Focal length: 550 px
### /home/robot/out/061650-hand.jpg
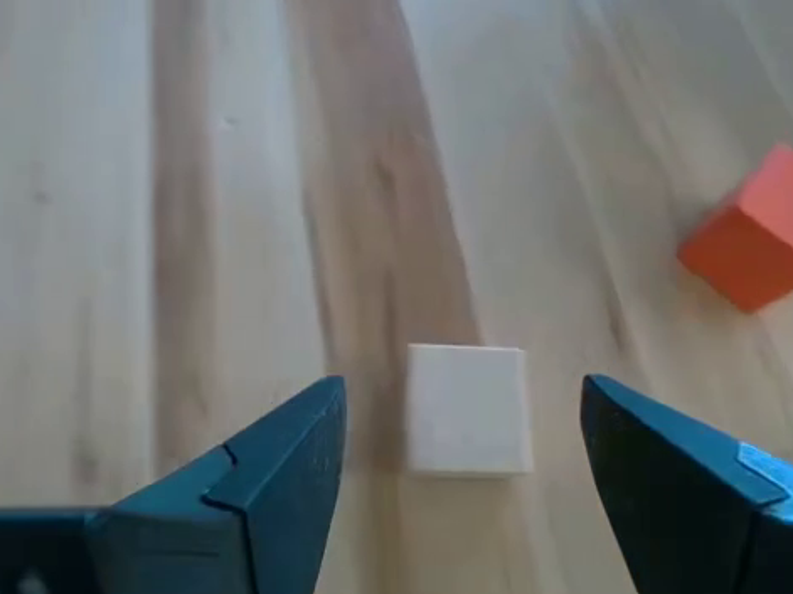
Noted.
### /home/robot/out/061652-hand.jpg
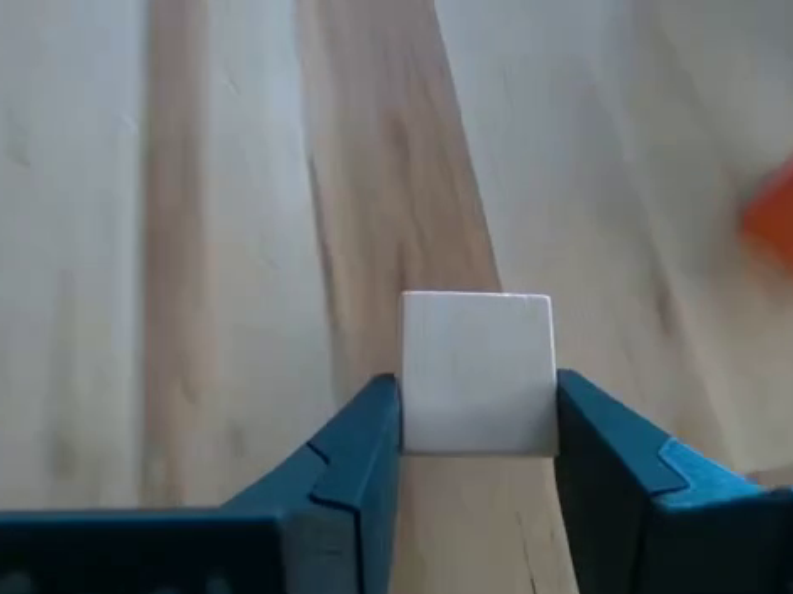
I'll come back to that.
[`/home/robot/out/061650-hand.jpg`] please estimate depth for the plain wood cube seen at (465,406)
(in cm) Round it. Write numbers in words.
thirteen centimetres
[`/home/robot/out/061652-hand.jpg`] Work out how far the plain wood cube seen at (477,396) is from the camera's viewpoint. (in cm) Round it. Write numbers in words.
ten centimetres
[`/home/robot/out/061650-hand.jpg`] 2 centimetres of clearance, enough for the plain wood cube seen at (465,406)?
no
